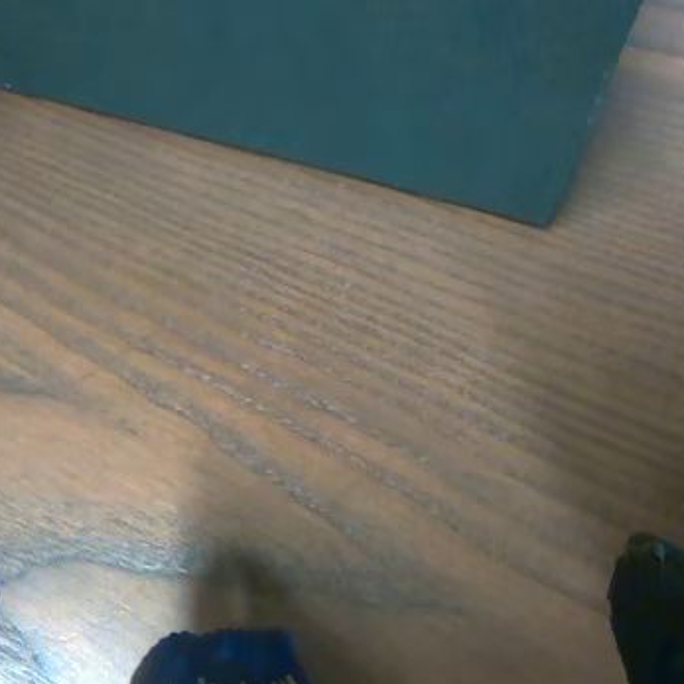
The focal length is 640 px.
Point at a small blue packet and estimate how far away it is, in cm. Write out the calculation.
Location: (227, 669)
Edge pixels: (138, 670), (302, 670)
Apparent size = 302 − 138 = 164 px
True size ≈ 3.1 cm
Distance = focal length × true size / apparent size = 640 × 3.1 / 164 = 12.1 cm
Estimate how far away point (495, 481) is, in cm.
15.2
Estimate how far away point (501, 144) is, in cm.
15.9
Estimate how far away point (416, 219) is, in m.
0.19
